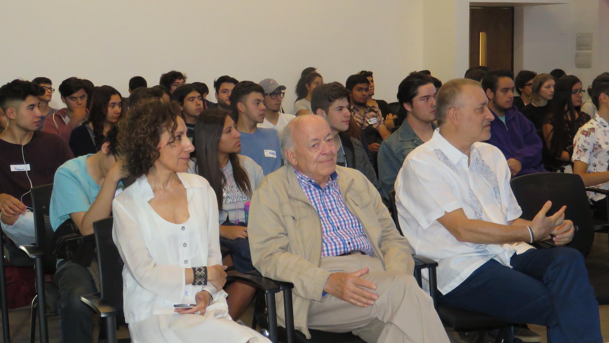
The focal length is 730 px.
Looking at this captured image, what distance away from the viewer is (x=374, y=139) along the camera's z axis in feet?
22.7

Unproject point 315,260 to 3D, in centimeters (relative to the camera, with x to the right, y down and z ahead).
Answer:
(4, 33, 270)

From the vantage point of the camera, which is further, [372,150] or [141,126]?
[372,150]

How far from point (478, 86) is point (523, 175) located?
1.09 meters

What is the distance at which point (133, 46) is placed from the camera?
863 cm

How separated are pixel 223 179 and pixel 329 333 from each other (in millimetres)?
1231

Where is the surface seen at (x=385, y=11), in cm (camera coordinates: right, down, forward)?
(113, -222, 1015)

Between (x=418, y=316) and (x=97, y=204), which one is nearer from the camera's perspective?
(x=418, y=316)

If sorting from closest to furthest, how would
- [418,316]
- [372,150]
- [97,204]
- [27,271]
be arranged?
[418,316]
[97,204]
[27,271]
[372,150]

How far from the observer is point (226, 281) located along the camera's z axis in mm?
2665

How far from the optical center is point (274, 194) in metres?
2.77

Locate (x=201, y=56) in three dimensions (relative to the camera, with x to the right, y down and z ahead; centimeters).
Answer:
(-126, -141, 901)

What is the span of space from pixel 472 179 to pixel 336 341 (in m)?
0.95

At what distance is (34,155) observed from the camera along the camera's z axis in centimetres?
413

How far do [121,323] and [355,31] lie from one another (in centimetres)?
763

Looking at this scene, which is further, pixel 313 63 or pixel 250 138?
pixel 313 63

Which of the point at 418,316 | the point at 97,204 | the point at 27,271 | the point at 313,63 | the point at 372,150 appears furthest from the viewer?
the point at 313,63

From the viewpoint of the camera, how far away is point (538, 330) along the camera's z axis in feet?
12.6

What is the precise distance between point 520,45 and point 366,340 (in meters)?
9.51

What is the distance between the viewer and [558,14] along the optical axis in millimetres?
11281

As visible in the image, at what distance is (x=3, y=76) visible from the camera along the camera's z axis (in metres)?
8.04

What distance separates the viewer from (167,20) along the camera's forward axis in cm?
880

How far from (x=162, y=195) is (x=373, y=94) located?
6661mm
